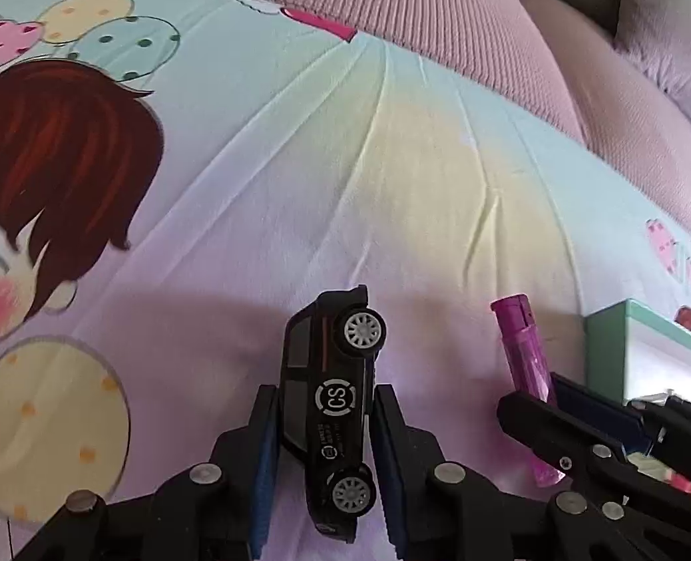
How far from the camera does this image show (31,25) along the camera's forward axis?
0.144 m

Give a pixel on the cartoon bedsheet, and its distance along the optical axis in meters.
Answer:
[390, 182], 0.182 meters

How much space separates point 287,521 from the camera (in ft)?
0.387

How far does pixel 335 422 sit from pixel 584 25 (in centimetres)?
79.8

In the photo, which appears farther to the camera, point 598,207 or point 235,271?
point 598,207

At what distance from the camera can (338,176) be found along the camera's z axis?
0.567 ft

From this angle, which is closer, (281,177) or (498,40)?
(281,177)

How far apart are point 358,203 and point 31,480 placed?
0.164 metres

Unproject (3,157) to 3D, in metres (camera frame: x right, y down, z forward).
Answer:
(-0.137, -0.052, 0.117)

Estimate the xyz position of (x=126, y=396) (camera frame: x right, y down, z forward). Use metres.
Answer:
(-0.069, 0.037, 0.113)

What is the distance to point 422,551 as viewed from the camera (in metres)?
0.064

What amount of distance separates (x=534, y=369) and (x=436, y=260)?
2.47 inches

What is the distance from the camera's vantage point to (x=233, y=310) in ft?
0.446

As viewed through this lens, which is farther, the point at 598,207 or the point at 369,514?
the point at 598,207

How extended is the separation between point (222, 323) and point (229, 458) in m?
0.057

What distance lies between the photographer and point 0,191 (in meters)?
0.113

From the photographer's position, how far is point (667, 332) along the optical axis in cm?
19.7

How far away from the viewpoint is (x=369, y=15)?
0.267 meters

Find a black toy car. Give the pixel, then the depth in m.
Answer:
(331, 369), 0.106 m

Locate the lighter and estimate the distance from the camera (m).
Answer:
[523, 355], 0.146 m
